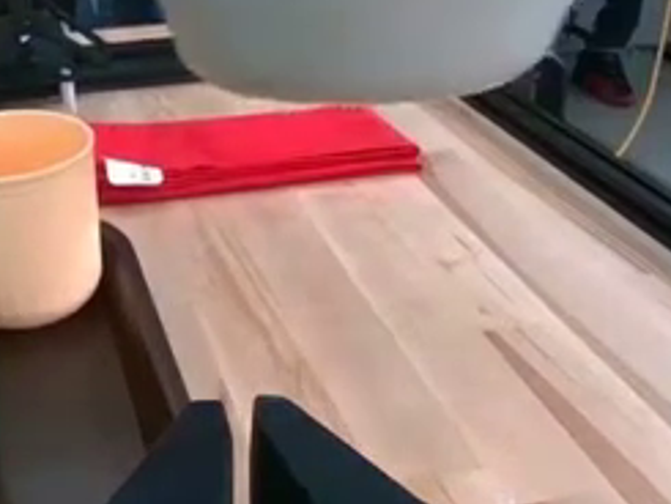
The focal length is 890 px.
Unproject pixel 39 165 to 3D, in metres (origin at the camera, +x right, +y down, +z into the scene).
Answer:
(-0.152, -0.045, 0.442)

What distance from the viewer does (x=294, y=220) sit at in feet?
1.829

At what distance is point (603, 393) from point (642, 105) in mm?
3360

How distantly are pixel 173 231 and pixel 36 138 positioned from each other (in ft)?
0.396

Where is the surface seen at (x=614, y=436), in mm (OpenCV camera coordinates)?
(115, 79, 405)

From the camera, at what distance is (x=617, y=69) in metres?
3.580

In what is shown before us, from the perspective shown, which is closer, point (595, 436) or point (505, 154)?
point (595, 436)

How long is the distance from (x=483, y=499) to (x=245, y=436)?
0.315 ft

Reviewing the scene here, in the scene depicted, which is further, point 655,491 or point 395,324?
point 395,324

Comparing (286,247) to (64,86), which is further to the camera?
(64,86)

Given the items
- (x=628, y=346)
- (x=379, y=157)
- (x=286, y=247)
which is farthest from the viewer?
(x=379, y=157)

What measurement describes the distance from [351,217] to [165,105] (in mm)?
237

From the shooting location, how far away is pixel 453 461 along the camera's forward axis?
0.381 meters

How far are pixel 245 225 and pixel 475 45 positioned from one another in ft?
0.956

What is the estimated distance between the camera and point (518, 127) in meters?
0.704

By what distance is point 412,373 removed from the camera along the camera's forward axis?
43.1 centimetres

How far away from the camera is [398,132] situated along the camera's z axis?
65.9 centimetres

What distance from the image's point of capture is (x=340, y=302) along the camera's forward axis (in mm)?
480

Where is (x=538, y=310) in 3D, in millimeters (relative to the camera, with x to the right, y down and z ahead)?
(101, 31, 488)

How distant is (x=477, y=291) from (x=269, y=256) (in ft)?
0.378

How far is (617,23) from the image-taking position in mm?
3488

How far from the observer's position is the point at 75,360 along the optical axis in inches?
16.14

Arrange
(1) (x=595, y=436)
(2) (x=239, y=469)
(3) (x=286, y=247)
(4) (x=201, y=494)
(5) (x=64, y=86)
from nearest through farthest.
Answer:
(4) (x=201, y=494) < (2) (x=239, y=469) < (1) (x=595, y=436) < (3) (x=286, y=247) < (5) (x=64, y=86)
